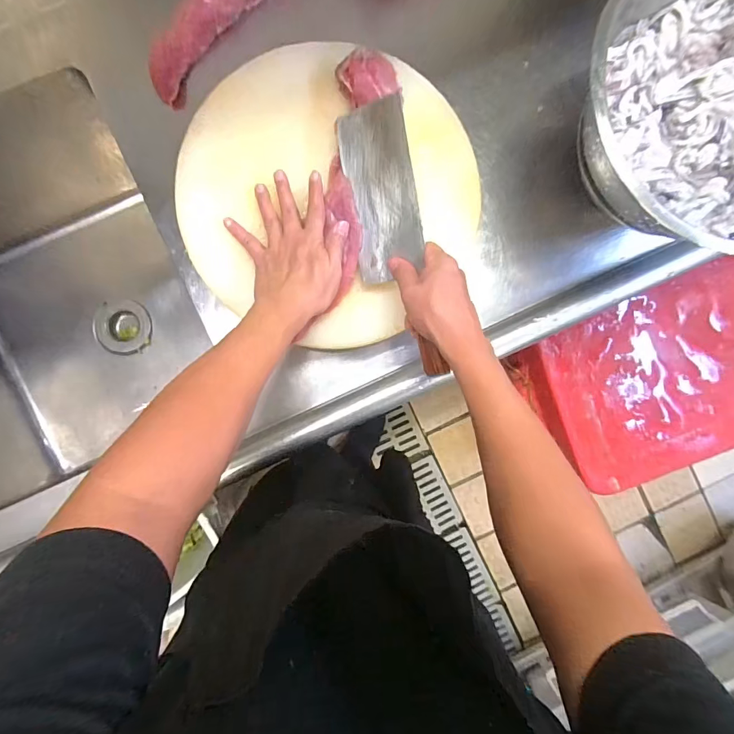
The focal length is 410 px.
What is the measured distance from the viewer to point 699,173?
481mm

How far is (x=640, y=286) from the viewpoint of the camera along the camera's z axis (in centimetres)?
57.1

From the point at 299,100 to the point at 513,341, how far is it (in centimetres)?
40.6

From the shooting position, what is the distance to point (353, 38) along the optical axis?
0.80m

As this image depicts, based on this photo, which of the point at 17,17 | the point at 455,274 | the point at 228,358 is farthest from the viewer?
the point at 17,17

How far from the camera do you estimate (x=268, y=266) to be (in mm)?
462

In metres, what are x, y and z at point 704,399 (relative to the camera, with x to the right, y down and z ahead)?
(0.714, 0.069, 0.875)

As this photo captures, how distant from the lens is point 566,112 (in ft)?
1.93

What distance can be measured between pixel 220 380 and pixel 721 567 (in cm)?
167.8

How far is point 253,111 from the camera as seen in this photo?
1.626ft

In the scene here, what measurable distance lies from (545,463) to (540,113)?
508 millimetres

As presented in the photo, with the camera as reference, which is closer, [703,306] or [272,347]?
[272,347]

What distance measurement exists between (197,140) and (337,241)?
0.690ft

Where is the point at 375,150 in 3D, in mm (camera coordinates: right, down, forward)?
(10, -240, 458)

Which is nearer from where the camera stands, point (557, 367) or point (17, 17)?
point (17, 17)

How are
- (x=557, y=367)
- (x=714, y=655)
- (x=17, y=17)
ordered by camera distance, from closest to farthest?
(x=17, y=17) → (x=557, y=367) → (x=714, y=655)

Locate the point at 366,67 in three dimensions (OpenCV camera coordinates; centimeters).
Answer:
(0.0, -34.0, 46.8)

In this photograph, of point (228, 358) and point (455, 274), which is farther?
point (455, 274)

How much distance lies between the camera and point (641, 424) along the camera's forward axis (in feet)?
2.86

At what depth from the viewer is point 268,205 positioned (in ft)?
1.60

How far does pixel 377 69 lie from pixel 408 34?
0.43 metres

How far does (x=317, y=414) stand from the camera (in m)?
0.57

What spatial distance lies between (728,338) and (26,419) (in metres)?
1.49
